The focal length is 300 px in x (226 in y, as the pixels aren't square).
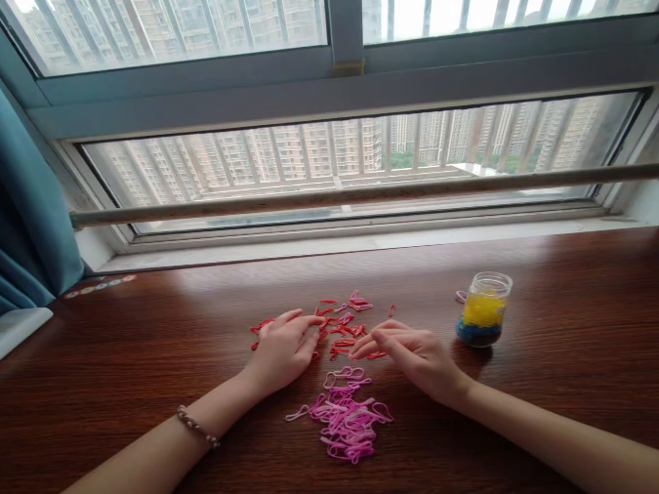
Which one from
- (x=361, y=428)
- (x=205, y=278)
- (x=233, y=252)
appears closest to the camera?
(x=361, y=428)

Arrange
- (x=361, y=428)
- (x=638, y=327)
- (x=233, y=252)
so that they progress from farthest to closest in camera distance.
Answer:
(x=233, y=252) > (x=638, y=327) > (x=361, y=428)

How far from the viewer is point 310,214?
74.7cm

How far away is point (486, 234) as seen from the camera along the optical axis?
69.1cm

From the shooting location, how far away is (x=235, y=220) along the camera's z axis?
748mm

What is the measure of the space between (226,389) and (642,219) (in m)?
0.897

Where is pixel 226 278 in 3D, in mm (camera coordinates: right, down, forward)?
(-203, 81, 581)

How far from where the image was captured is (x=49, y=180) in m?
0.481

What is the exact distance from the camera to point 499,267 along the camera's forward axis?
554 mm

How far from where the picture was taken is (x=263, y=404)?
0.303 m

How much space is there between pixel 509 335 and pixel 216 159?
5.522 feet

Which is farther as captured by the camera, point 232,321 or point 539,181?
point 539,181

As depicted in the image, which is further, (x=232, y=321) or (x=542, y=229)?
(x=542, y=229)

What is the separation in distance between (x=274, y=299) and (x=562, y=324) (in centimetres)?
40.4

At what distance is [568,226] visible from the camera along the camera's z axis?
0.697 meters

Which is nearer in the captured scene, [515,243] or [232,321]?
[232,321]

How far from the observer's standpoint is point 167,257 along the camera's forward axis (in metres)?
0.678

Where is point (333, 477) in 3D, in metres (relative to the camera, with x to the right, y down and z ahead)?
(0.003, 0.255, 0.235)

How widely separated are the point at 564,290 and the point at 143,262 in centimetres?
80.7

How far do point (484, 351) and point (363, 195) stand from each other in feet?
1.276

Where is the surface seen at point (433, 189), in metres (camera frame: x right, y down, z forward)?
(0.192, -0.140, 0.591)

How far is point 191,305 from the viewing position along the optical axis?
50.5 cm

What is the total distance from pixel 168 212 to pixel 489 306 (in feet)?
1.838
